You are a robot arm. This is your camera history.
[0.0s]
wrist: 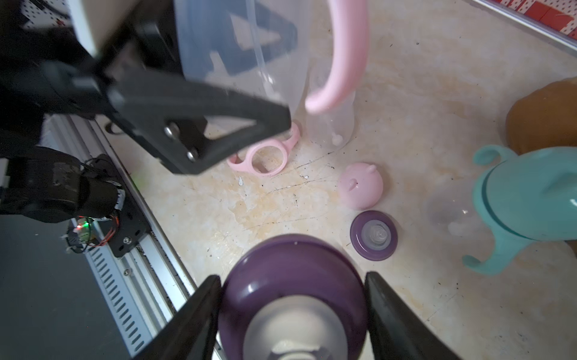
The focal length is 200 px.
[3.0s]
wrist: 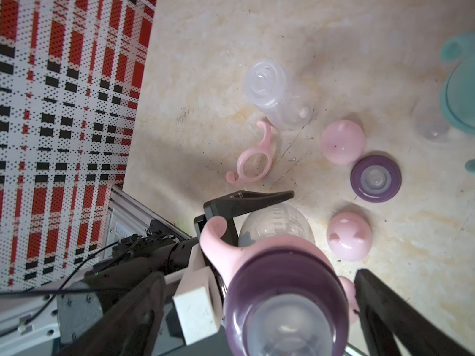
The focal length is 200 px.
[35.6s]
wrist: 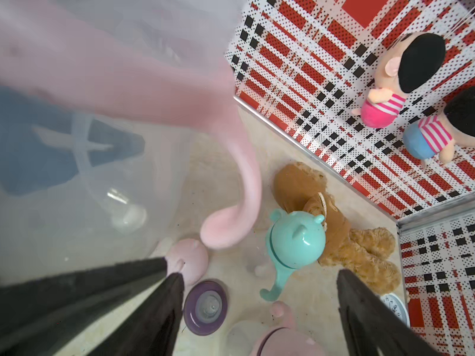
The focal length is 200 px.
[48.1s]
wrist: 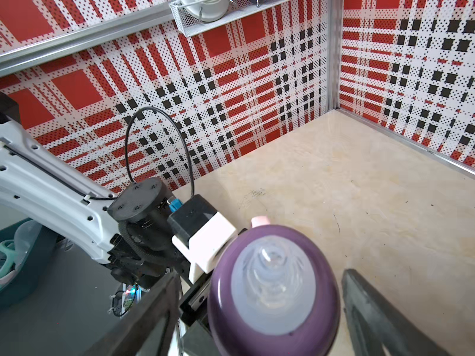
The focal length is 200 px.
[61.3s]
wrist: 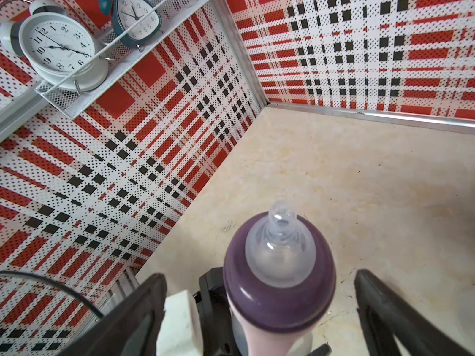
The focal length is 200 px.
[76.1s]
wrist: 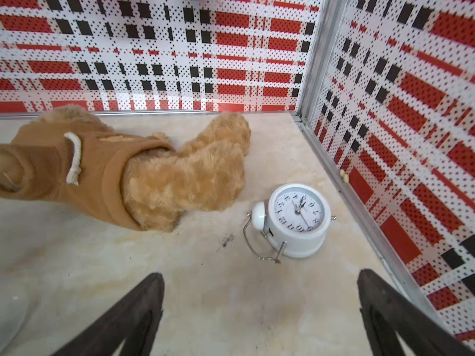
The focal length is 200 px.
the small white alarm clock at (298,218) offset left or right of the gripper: Right 5.3cm.
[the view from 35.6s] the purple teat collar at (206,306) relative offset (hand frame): Left 8.0cm, down 21.3cm and forward 12.4cm.
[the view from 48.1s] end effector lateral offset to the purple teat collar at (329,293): Right 3.2cm.
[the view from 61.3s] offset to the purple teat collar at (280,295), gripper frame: Right 1.0cm, down 0.3cm and back 0.1cm.
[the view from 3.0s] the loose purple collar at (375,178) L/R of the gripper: Right.
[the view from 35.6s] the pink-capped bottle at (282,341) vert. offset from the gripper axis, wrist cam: Down 16.5cm.
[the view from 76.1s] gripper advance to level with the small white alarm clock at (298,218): 15.5cm.
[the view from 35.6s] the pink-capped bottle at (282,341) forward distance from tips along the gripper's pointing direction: 5.8cm.
